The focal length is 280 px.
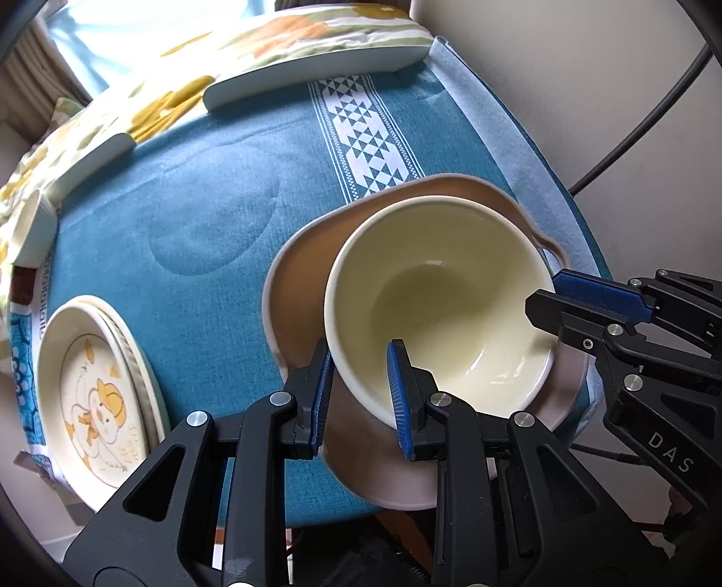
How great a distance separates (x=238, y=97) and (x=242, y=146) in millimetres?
72

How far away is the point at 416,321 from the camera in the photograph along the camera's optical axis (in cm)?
14.3

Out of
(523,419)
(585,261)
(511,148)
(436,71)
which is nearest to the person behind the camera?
(523,419)

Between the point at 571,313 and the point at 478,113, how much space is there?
0.191 meters

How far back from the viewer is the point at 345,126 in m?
0.213

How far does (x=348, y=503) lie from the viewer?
0.408 ft

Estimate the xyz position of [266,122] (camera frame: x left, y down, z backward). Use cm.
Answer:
(8.5, -14.2, -21.1)

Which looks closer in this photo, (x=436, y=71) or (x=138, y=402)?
(x=138, y=402)

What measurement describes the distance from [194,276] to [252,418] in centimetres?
15.0

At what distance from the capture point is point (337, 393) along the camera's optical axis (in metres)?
0.122

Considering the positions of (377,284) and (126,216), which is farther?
(126,216)

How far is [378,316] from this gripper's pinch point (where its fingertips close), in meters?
0.020

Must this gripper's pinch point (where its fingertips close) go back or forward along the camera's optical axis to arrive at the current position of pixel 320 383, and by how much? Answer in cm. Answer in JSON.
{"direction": "back", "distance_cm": 4.4}

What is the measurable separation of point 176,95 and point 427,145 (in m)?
0.662

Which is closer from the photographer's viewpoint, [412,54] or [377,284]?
[377,284]

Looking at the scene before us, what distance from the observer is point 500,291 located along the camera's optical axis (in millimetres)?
130

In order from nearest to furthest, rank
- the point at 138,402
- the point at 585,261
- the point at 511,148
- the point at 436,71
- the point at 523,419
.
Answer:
1. the point at 523,419
2. the point at 138,402
3. the point at 585,261
4. the point at 511,148
5. the point at 436,71

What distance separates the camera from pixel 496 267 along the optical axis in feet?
0.421

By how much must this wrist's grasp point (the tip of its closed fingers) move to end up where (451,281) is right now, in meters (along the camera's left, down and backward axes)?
(-0.048, -0.034, -0.011)

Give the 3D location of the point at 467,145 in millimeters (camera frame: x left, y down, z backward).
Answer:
(-94, -119, -211)

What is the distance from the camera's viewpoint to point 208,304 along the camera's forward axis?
6.73 inches

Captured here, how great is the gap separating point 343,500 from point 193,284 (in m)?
0.175

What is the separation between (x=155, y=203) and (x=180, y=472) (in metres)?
0.230

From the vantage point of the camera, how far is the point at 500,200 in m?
0.123

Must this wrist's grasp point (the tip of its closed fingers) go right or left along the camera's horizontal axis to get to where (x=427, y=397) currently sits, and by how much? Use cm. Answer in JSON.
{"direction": "right", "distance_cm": 2.0}

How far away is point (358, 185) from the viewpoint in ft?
0.648

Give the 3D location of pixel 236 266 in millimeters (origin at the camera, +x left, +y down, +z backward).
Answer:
(87, -10, -182)
